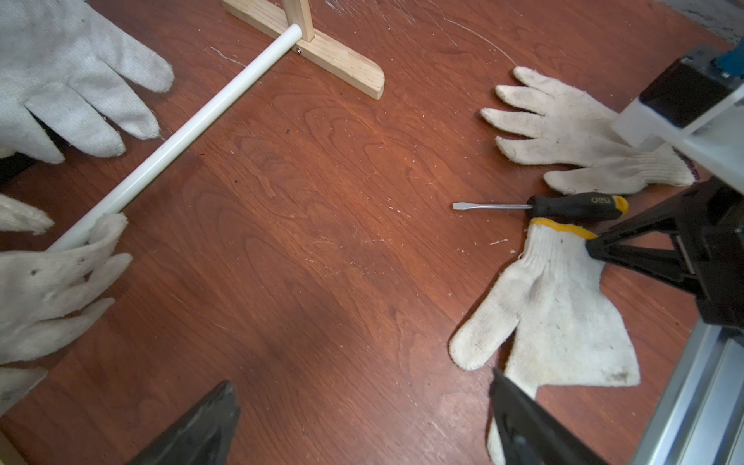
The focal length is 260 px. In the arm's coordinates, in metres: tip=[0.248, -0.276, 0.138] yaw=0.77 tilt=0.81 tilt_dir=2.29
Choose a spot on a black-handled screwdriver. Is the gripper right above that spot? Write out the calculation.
Black-handled screwdriver: at (575, 205)
Spot straight below the gripper: (359, 359)
Gap right in the picture ≈ 0.198 m
Gap up in the picture ≈ 0.123 m
Picture right, in the arm's axes = (cos(yaw), sin(yaw)) = (cos(0.77), sin(0.77)) = (0.718, 0.696)
Picture up, in the arm's axes = (-sin(yaw), cos(yaw)) = (-0.696, 0.718)
Move = gap right * picture right + gap up * picture up = 0.198 * (0.718, 0.696) + 0.123 * (-0.696, 0.718) = (0.057, 0.226) m
Goal = tip + move = (0.248, -0.276) + (0.057, 0.226) = (0.305, -0.050) m
Length of the move = sqrt(0.057^2 + 0.226^2) = 0.233 m
Lined up (within 0.02 m)? 0.233 >= 0.02, so no
